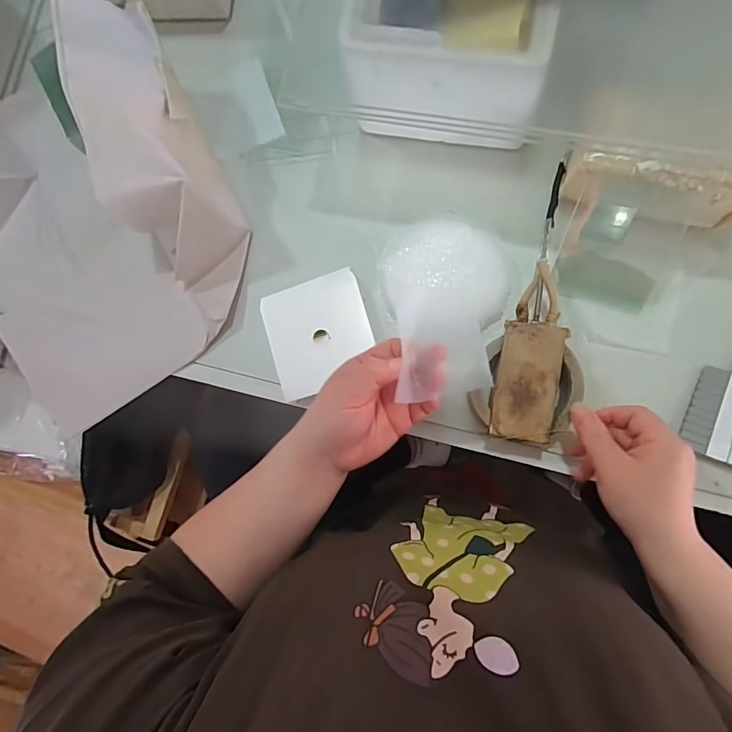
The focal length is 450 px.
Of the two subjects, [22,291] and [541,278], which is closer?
[541,278]

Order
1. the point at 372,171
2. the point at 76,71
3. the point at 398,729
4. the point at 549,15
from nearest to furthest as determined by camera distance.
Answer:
the point at 398,729, the point at 549,15, the point at 76,71, the point at 372,171

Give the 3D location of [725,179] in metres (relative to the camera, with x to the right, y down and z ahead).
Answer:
(0.280, -0.144, 0.343)

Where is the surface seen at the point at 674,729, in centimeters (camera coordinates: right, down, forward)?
(15.2, 17.9, 20.0)

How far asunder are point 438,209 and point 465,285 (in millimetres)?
89

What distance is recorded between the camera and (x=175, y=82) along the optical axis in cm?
43.8

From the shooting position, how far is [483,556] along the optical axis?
307 millimetres

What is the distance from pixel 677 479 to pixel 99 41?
0.57 metres

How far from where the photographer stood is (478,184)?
17.51 inches

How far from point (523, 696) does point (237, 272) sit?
0.42 metres

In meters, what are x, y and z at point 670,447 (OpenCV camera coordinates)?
(0.217, 0.059, 0.303)

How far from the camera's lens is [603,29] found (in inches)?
16.08

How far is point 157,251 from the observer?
1.582 ft

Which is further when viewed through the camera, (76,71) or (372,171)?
(372,171)

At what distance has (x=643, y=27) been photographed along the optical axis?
396mm

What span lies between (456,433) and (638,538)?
16.6cm

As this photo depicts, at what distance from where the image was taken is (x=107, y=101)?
0.39 meters

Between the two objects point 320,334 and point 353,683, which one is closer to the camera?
point 353,683

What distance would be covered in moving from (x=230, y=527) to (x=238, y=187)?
0.34m

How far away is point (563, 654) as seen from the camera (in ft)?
0.77

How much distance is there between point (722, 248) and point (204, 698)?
52.5 cm

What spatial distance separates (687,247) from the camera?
388 millimetres

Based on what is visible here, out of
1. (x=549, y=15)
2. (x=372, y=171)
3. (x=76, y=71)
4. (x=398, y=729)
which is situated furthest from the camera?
(x=372, y=171)
